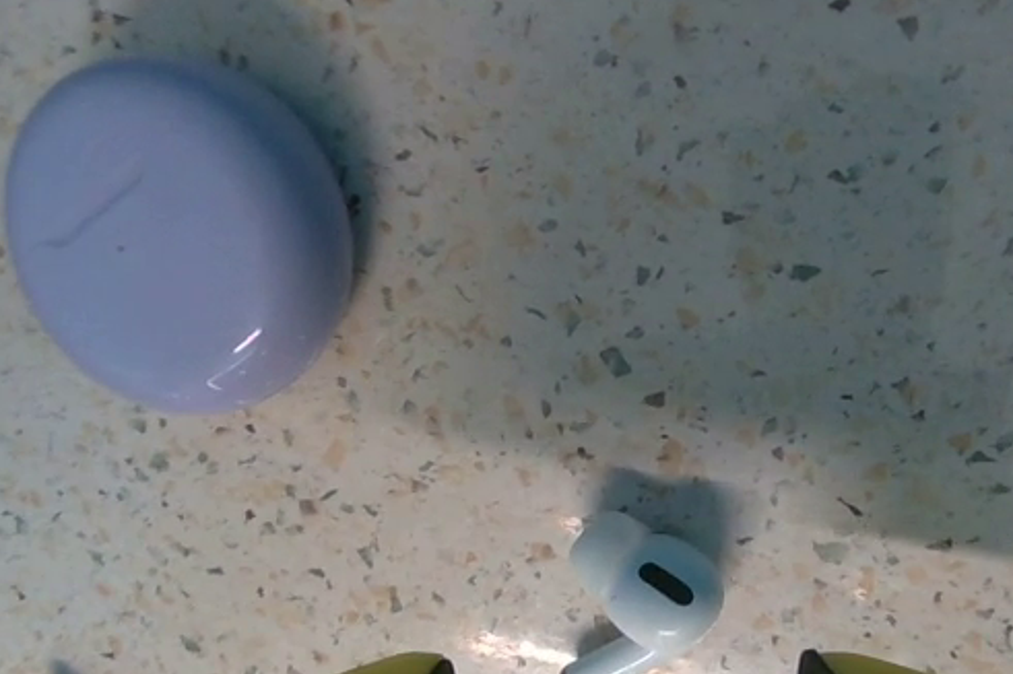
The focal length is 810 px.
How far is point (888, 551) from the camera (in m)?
0.11
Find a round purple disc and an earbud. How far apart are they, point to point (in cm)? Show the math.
Round purple disc: pixel (178, 221), depth: about 10.3 cm
Earbud: pixel (659, 586), depth: about 10.9 cm
Offset across the image: about 7.8 cm
Depth offset = 10.9 - 10.3 = 0.6 cm
Straight-line distance = sqrt(offset across the image^2 + depth offset^2) = sqrt(7.8^2 + 0.6^2) = 7.8 cm
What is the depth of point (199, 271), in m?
0.10
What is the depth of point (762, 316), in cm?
10.7
